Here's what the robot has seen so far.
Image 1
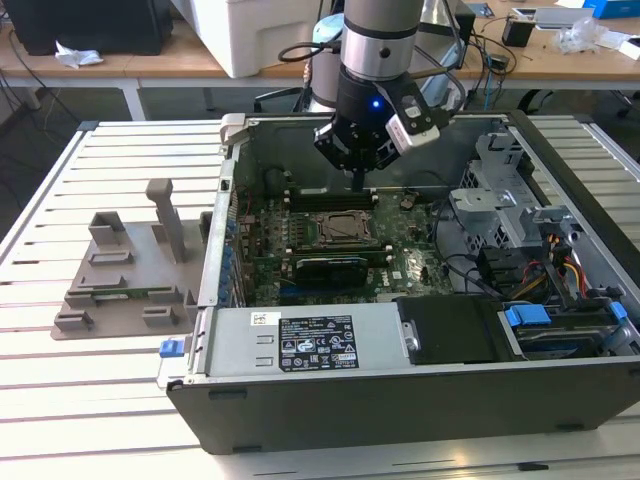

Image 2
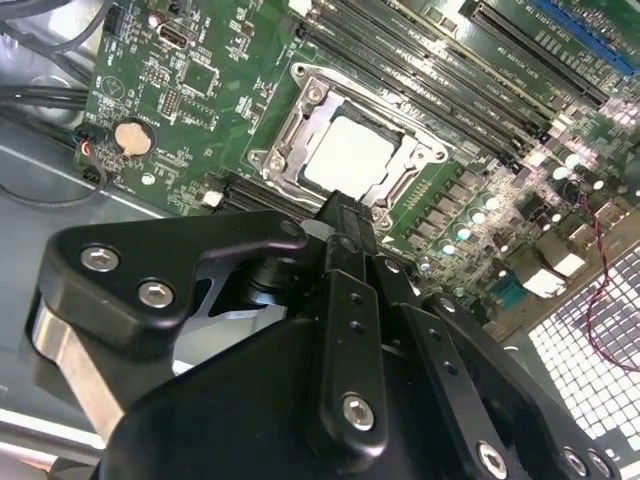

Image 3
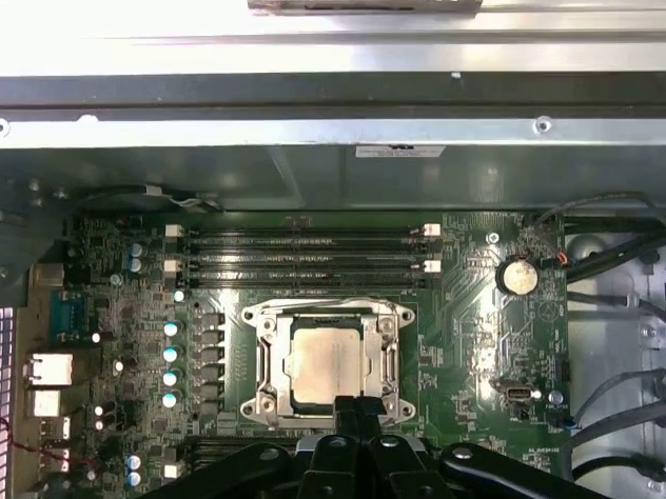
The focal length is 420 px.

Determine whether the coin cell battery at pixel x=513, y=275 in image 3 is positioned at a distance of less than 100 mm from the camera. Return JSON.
{"result": false}
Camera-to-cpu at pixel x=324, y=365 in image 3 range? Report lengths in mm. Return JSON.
{"result_mm": 243}
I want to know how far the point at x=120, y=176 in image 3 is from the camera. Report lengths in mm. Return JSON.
{"result_mm": 186}
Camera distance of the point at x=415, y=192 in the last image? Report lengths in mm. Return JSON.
{"result_mm": 209}
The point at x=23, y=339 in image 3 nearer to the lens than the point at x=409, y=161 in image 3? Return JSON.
{"result": false}
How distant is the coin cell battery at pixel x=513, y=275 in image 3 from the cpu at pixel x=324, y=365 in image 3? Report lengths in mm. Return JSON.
{"result_mm": 125}
